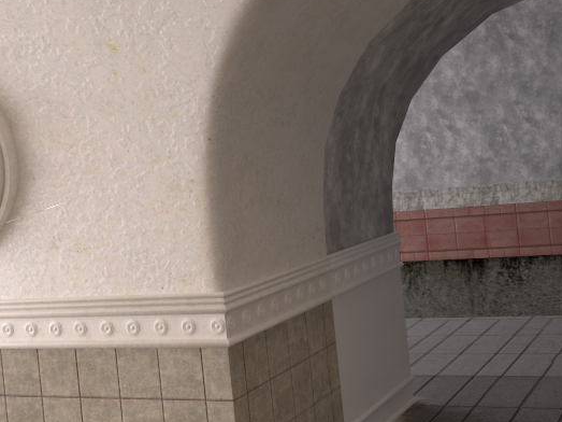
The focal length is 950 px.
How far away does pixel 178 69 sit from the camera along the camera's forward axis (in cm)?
431

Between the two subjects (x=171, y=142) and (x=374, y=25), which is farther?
(x=374, y=25)

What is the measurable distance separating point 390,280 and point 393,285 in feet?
0.24

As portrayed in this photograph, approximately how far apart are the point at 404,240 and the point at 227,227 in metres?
8.34

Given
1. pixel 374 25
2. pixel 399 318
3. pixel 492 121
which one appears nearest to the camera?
pixel 374 25

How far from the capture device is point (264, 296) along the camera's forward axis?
16.1 feet

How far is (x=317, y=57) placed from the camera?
16.4 ft

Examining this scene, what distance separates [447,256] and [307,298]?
7.37 m

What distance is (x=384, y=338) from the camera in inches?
256

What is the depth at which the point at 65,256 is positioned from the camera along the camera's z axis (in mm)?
4937

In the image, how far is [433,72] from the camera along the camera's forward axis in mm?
11909

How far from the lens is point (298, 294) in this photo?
5307mm

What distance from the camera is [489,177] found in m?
12.2

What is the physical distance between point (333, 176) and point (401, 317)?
149cm

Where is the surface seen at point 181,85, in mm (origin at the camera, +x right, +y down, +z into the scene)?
(-458, -574, 4348)

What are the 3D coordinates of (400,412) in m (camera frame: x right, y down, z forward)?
(0.82, 1.38, 6.62)

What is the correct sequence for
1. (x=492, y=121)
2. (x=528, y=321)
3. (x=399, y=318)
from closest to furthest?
(x=399, y=318) < (x=528, y=321) < (x=492, y=121)

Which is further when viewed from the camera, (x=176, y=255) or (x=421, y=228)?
(x=421, y=228)

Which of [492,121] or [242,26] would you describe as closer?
[242,26]

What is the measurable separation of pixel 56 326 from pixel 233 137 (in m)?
1.40

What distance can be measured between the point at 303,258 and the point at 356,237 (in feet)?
2.74

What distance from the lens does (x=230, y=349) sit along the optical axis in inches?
181

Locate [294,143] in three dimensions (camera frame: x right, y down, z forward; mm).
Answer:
(77, -372, 5259)
